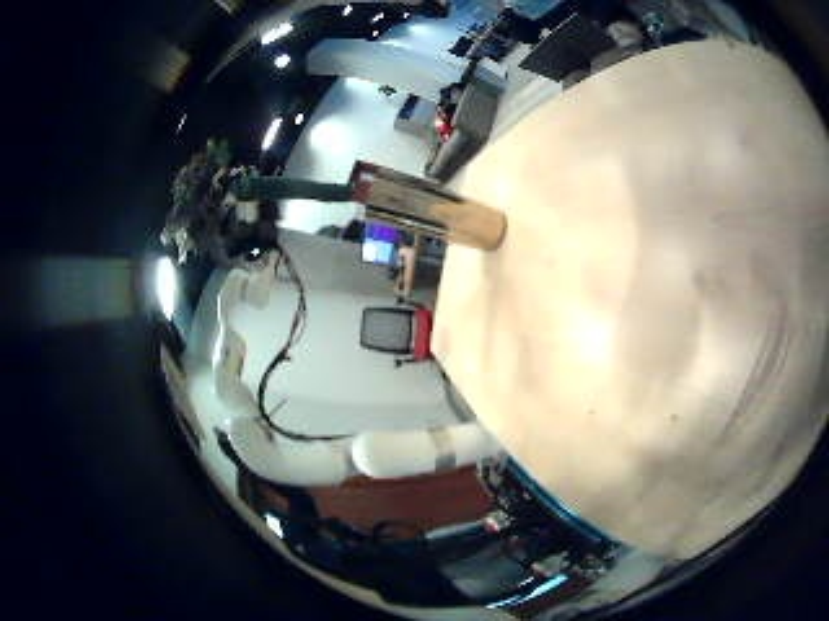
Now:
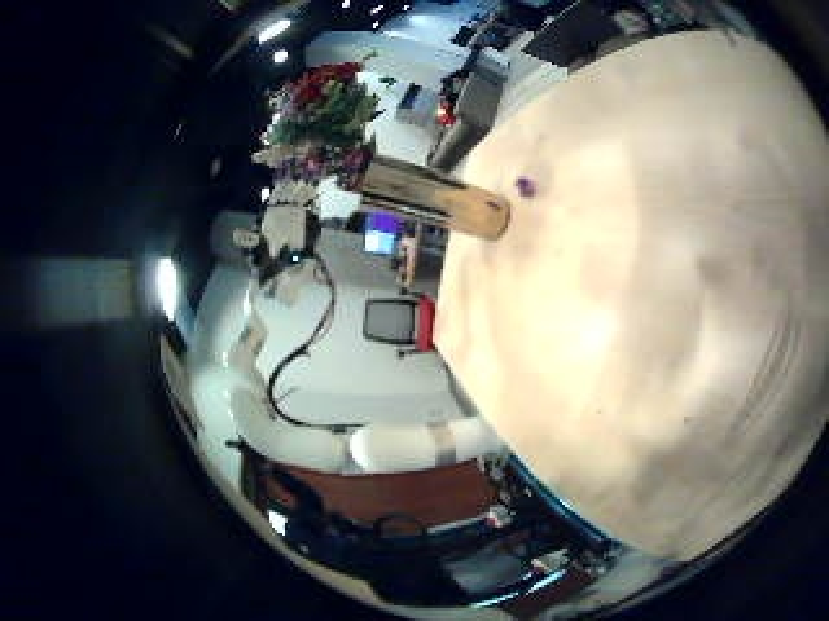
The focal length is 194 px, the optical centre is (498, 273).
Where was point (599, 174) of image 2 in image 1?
[595, 188]
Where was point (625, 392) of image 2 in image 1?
[623, 399]
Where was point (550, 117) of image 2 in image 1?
[547, 131]
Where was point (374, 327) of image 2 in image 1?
[371, 336]
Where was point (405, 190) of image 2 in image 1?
[404, 203]
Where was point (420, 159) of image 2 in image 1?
[418, 169]
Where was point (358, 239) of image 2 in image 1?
[356, 247]
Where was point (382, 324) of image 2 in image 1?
[379, 333]
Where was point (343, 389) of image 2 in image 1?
[340, 398]
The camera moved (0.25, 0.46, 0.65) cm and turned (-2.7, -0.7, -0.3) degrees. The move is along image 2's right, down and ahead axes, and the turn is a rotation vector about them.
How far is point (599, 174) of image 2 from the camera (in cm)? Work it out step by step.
Match in image 1: (595, 188)
Lens distortion: too large to triangulate
Estimated depth ≈ 23.1 cm
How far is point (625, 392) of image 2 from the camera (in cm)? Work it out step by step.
Match in image 1: (623, 399)
Lens distortion: too large to triangulate
Estimated depth ≈ 16.3 cm
